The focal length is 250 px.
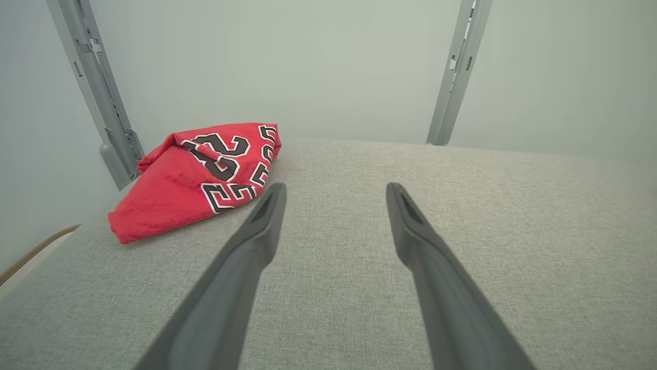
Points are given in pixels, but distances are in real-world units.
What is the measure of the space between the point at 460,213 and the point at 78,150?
2.809 ft

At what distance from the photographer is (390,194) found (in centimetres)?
10.2

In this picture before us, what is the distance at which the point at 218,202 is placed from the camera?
281 mm

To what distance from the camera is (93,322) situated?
0.192 m

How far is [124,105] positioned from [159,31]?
0.910 feet

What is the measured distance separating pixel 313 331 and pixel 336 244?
0.086 m

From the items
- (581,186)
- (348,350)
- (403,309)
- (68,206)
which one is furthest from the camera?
(68,206)

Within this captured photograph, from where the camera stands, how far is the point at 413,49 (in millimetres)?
675

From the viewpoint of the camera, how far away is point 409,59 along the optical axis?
68.9cm

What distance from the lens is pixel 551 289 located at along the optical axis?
0.729ft

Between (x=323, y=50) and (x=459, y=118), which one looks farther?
(x=459, y=118)

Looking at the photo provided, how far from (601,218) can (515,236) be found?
14.5 cm

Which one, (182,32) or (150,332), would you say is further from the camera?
(182,32)

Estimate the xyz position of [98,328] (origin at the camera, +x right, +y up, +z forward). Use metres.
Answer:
(-0.183, -0.121, 0.189)

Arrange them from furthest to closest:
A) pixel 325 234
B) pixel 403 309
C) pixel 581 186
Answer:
pixel 581 186 > pixel 325 234 > pixel 403 309

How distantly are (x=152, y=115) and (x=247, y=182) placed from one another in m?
0.710

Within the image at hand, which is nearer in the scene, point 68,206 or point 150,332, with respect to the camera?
point 150,332

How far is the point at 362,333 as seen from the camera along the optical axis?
194 mm

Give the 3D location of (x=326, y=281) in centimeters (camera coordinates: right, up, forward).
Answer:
(-0.1, -9.5, 22.6)

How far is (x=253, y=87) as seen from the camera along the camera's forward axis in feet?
2.423

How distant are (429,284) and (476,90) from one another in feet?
2.711

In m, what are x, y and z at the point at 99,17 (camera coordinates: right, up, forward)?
(-0.619, 0.432, 0.641)

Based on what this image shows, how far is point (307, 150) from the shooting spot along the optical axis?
441 mm
